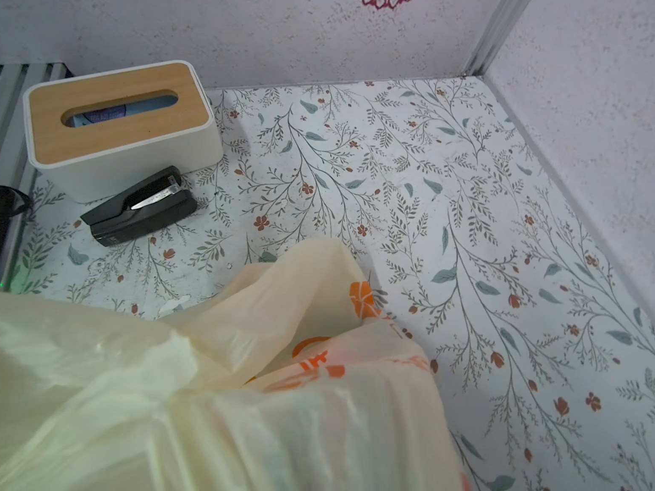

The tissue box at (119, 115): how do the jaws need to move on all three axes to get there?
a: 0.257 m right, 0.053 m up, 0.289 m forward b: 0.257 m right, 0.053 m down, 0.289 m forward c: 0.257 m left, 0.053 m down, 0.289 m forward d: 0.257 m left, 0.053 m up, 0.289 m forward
d: 0.257 m left, 0.053 m up, 0.289 m forward
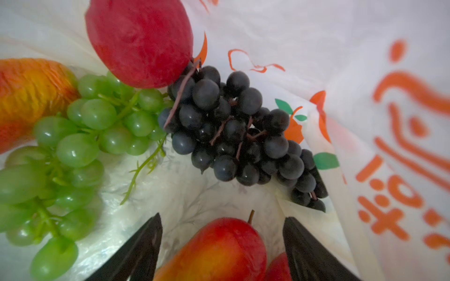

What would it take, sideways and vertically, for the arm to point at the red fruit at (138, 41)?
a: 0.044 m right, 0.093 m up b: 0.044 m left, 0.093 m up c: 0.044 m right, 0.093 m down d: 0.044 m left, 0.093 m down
b: 0.044 m left, 0.093 m up
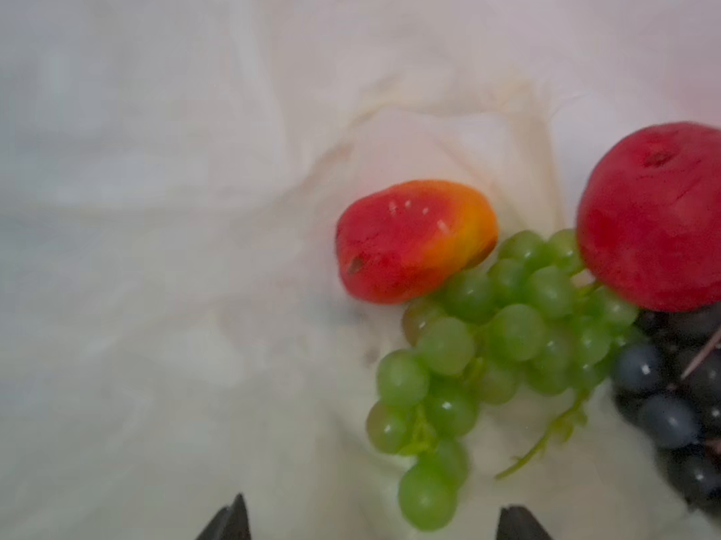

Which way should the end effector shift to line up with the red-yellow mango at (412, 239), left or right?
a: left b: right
b: right
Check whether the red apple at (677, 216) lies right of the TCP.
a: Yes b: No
a: Yes
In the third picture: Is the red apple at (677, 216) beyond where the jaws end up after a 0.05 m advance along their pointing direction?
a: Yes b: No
a: Yes
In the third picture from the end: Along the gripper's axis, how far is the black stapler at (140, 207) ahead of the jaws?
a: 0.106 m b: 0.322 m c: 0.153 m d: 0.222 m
d: 0.222 m
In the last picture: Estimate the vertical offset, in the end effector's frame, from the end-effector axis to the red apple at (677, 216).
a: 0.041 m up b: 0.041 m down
a: 0.041 m up
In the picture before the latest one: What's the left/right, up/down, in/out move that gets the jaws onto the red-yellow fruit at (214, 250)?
0.006 m left, 0.014 m down, 0.005 m back.
